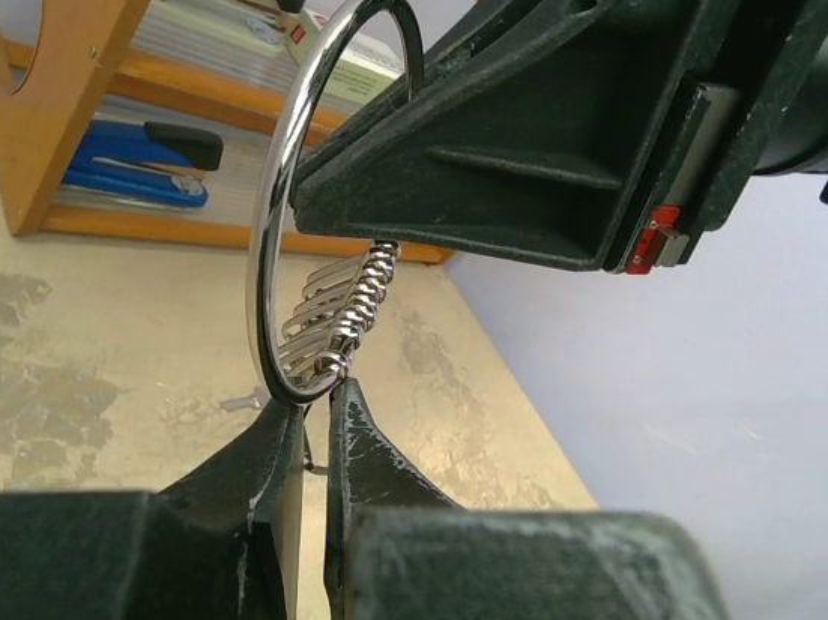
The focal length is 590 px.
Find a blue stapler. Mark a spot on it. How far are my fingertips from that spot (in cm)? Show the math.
Where the fingertips would meet: pixel (322, 391), depth ≈ 14.8 cm
Blue stapler: pixel (125, 159), depth ≈ 45.1 cm
Ahead = object depth - fingertip depth = 45.1 - 14.8 = 30.3 cm
Right of the fingertips ≈ -16.9 cm
Down from the fingertips ≈ -12.8 cm
Distance = sqrt(ahead^2 + right^2 + down^2) = sqrt(30.3^2 + (-16.9)^2 + (-12.8)^2) = 37.0 cm
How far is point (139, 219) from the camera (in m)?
0.446
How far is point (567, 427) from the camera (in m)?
0.713
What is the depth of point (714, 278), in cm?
60.6
